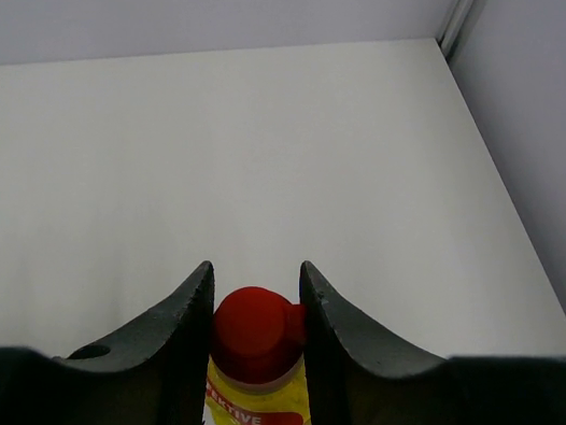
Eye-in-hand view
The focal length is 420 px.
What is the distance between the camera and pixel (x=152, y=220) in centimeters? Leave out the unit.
44.8
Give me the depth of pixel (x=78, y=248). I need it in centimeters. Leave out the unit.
42.8
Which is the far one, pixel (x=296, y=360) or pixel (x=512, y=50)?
pixel (x=512, y=50)
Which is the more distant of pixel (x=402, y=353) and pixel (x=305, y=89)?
pixel (x=305, y=89)
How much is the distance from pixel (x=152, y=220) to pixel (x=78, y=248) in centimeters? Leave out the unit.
8.0
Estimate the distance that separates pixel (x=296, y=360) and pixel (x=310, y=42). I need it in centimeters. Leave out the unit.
56.3
